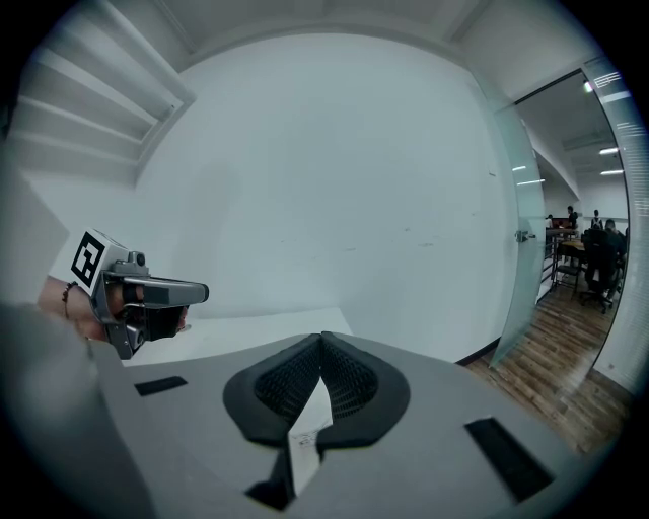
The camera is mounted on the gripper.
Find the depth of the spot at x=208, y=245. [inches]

24.6 in

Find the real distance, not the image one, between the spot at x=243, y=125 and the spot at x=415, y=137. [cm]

85.1 cm

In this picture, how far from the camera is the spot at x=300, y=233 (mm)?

639 mm

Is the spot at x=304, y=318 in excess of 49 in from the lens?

no

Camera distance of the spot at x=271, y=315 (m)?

0.648 m

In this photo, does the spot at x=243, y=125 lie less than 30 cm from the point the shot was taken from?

no

